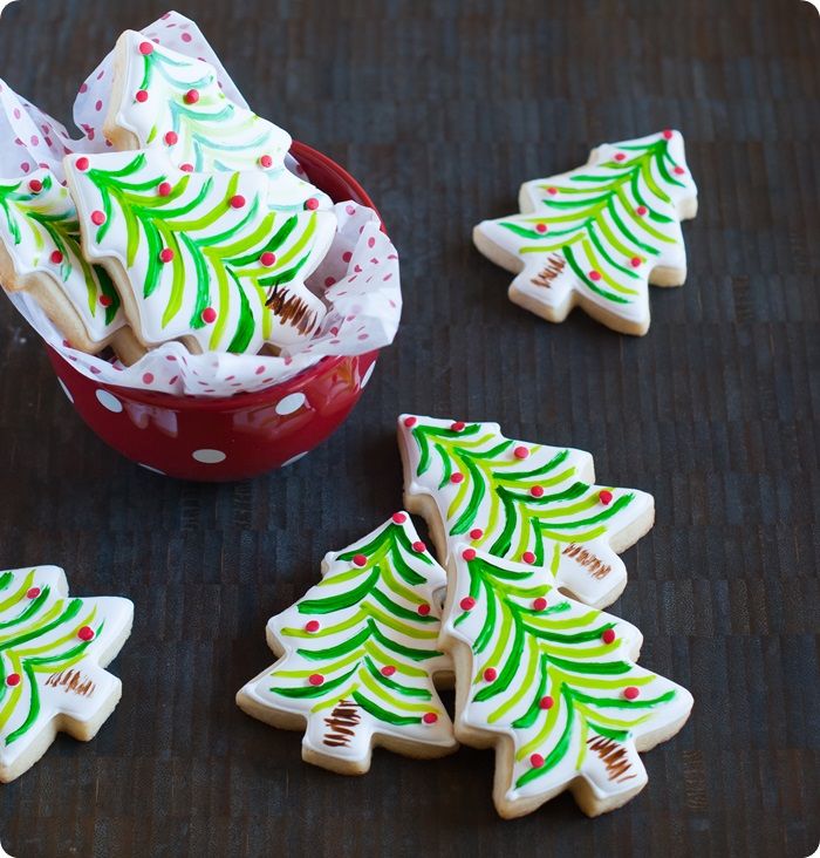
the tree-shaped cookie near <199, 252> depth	26.9 in.
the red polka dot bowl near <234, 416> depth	27.4 in.
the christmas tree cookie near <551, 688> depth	27.6 in.
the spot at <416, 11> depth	34.4 in.
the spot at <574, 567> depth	28.9 in.
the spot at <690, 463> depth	30.2 in.
